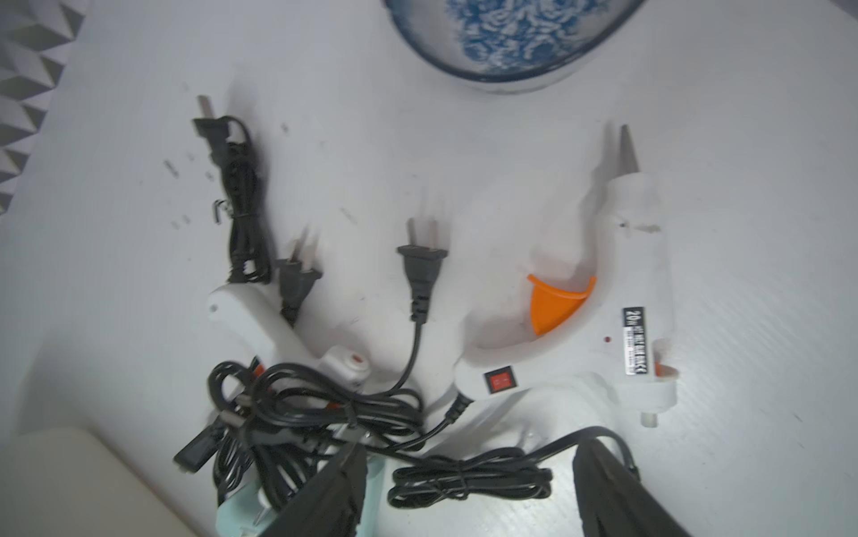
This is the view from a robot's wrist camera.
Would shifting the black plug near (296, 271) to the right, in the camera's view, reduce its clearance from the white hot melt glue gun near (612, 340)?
Yes

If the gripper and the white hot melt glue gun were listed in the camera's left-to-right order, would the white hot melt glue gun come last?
Yes

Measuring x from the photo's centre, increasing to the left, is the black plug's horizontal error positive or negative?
Positive

